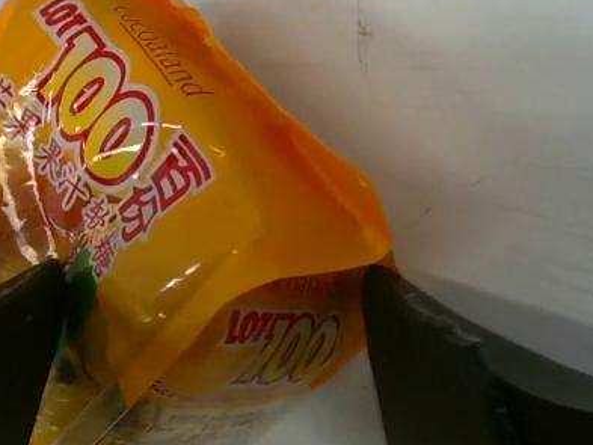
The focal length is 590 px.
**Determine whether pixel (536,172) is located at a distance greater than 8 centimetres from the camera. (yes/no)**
yes

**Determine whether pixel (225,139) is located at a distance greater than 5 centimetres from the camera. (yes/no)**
yes

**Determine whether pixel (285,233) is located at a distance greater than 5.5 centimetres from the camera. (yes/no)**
yes

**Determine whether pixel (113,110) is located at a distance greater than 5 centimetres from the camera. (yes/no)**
yes

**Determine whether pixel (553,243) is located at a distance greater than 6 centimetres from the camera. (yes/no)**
yes

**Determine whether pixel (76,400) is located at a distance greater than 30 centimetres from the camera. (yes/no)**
no

